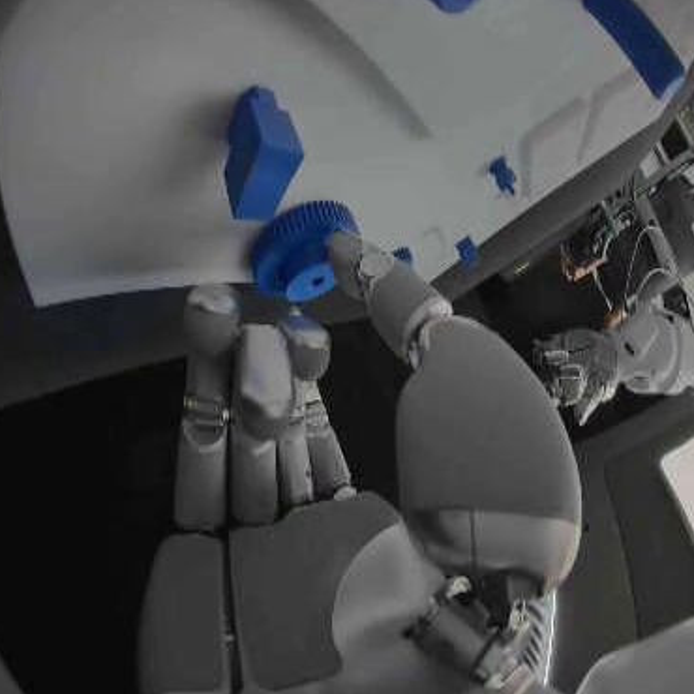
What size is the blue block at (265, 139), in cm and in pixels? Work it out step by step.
True size ≈ 3.1 cm
Opposite edges: (259, 220), (270, 91)
Size in the image = √((270 - 259)² + (220 - 91)²) = 129 px
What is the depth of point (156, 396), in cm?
35.3
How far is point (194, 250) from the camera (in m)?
0.097
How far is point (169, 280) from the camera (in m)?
0.104
